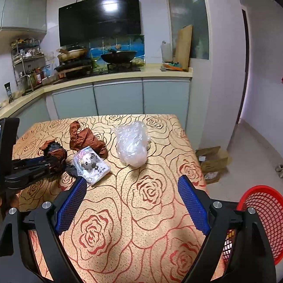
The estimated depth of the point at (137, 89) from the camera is 36.8 inches.
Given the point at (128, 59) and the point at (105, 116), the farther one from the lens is the point at (128, 59).
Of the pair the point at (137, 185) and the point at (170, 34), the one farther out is the point at (170, 34).
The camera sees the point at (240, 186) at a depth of 35.9 inches.
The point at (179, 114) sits 42.7 inches from the camera.
